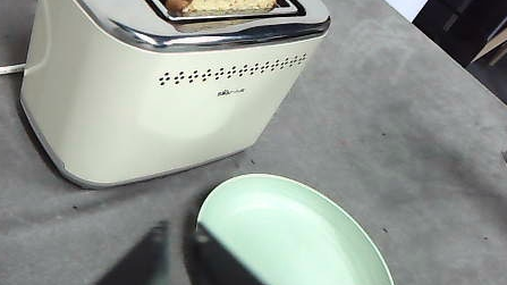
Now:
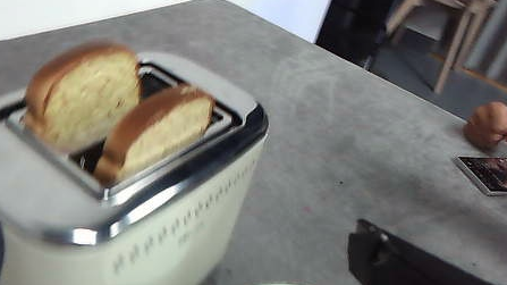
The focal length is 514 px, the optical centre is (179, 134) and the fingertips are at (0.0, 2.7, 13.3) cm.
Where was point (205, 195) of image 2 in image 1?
[253, 59]
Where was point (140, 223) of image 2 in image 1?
[191, 47]
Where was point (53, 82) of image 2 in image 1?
out of view
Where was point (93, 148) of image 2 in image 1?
out of view
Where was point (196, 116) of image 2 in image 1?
out of view
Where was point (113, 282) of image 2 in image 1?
[156, 94]
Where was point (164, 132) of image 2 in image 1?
out of view
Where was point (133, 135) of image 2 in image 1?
out of view
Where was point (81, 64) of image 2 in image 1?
out of view
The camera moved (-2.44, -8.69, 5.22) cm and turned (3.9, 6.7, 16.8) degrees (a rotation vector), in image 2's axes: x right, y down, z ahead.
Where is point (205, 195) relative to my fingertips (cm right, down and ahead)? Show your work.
Same point in image 1: (253, 59)
Lens distortion: small
Corrected for the turn = (253, 59) rotated by (-3.9, -6.7, -16.8) degrees = (174, 85)
Parallax in y = 85 - 195 = -110 px
Pixels from centre = 85 - 134 = -49 px
Depth = (focal length * move down - pixels from centre * move ahead) / parallax = (514 * (-8.69) - (-49) * 5.22) / (-110) = (-4466.66 - (-255.78)) / (-110) = -4210.88 / (-110) = 38.3 cm
Right of the camera = (x - centre x) * depth / focal length = (205 - 179) * 38.3 / 514 = 1.9 cm
Down from the camera = (y - centre y) * depth / focal length = (195 - 134) * 38.3 / 514 = 4.5 cm
From the fingertips = (right, down, depth) - fingertips = (1.9, 4.5, 38.3) - (0.0, 2.7, 13.3) = (1.9, 1.8, 25.0) cm
Would closing now pinch that exact spot? no
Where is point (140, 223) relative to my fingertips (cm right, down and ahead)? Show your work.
Same point in image 1: (191, 47)
Lens distortion: small
Corrected for the turn = (191, 47) rotated by (-3.9, -6.7, -16.8) degrees = (111, 91)
Parallax in y = 91 - 223 = -132 px
Pixels from centre = 91 - 134 = -43 px
Depth = (focal length * move down - pixels from centre * move ahead) / parallax = (514 * (-8.69) - (-43) * 5.22) / (-132) = (-4466.66 - (-224.46)) / (-132) = -4242.2 / (-132) = 32.1 cm
Right of the camera = (x - centre x) * depth / focal length = (140 - 179) * 32.1 / 514 = -2.4 cm
Down from the camera = (y - centre y) * depth / focal length = (223 - 134) * 32.1 / 514 = 5.6 cm
From the fingertips = (right, down, depth) - fingertips = (-2.4, 5.6, 32.1) - (0.0, 2.7, 13.3) = (-2.4, 2.9, 18.8) cm
Would closing now pinch that exact spot? no
